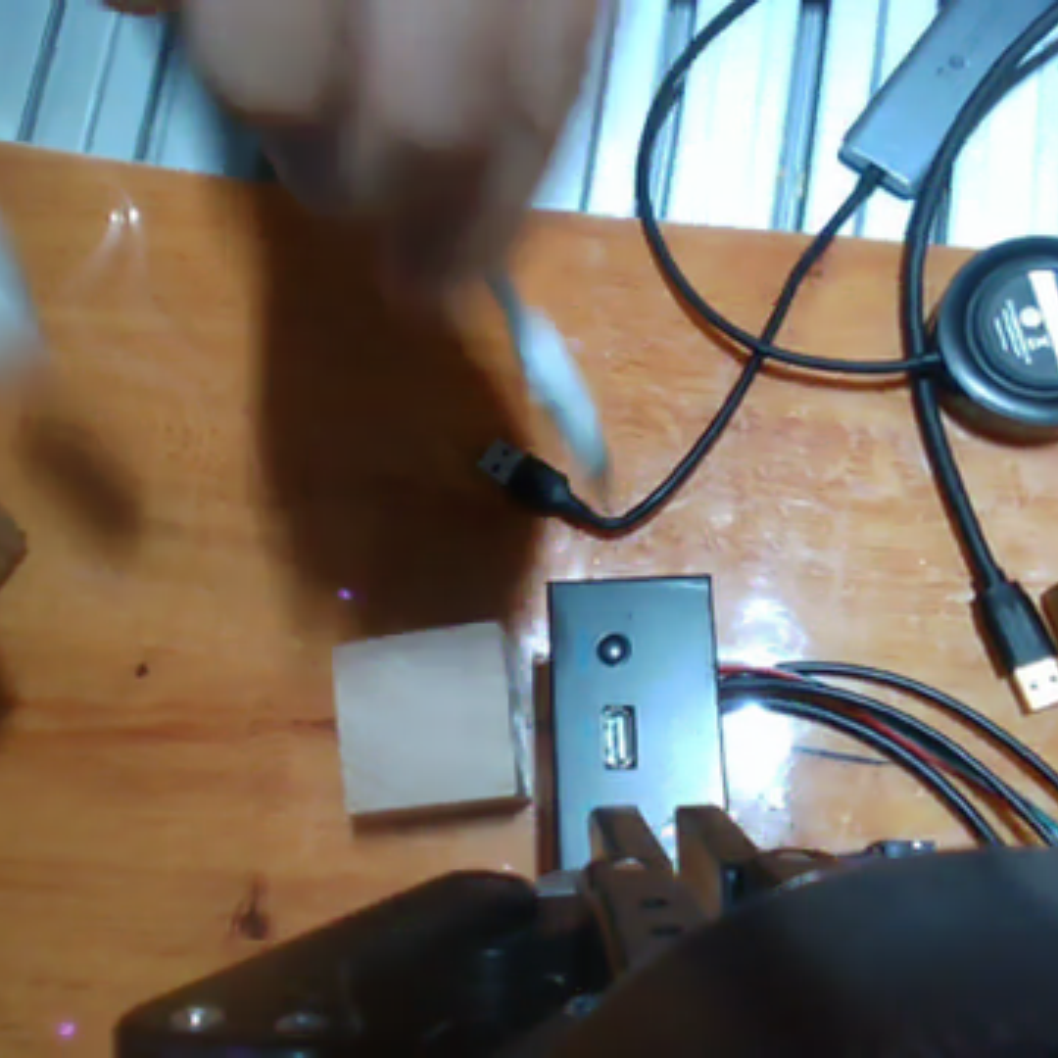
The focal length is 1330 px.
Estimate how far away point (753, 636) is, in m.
0.422
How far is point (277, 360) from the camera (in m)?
0.453
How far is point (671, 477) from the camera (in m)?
0.431
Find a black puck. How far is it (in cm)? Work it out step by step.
Position in the image: (1044, 327)
Opposite edges: (1041, 239), (1041, 439)
Apparent size = 439 - 239 = 200 px
Physical size ≈ 6.3 cm
Distance = focal length · physical size / apparent size = 1330 · 6.3 / 200 = 41.9 cm
